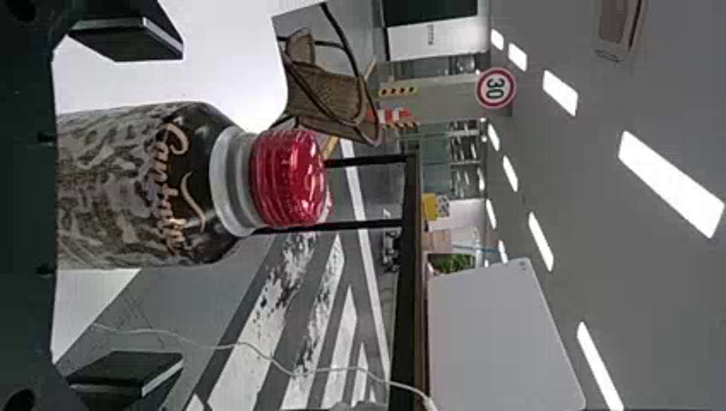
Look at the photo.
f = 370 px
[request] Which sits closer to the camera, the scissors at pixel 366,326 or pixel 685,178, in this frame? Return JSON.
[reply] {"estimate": null}
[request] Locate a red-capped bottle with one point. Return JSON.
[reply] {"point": [129, 189]}
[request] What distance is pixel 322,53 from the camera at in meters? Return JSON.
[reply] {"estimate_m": 4.17}
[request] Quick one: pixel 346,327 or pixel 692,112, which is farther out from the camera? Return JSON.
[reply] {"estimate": "pixel 346,327"}
